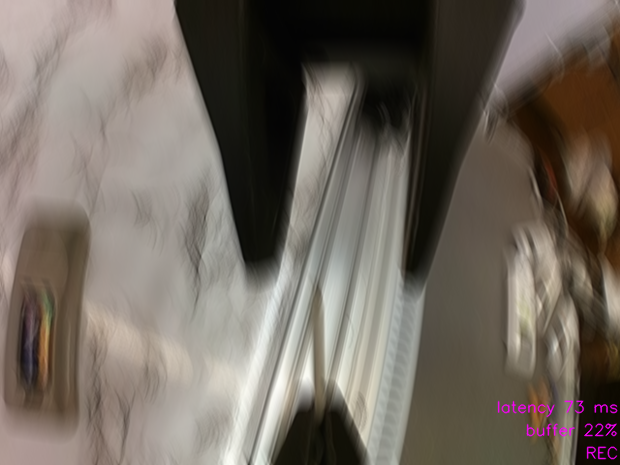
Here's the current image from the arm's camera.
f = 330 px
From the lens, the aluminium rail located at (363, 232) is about 29.9 cm away.
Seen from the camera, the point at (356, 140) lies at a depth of 34.5 cm.
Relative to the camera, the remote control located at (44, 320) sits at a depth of 13.9 cm.
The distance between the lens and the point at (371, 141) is 35.7 cm.
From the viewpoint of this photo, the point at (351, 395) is 23.3 cm away.
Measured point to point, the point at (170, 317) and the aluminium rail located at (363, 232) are 18.2 cm apart.
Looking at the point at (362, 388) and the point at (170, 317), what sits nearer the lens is the point at (170, 317).
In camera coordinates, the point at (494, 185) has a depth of 47.3 cm.
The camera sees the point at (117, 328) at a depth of 17.6 cm.
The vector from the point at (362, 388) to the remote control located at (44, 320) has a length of 22.9 cm.
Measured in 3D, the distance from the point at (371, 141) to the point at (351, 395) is 26.5 cm.
